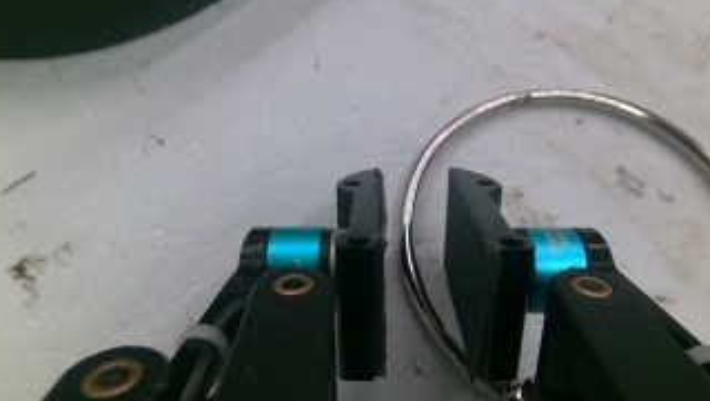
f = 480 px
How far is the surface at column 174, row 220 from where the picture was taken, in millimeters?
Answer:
114
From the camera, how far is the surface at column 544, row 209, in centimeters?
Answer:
11.8
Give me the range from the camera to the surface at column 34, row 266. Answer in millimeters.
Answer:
109
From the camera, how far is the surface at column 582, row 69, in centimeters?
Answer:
13.8
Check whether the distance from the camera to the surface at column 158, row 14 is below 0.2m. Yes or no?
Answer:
Yes
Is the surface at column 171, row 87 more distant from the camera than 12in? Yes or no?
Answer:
No
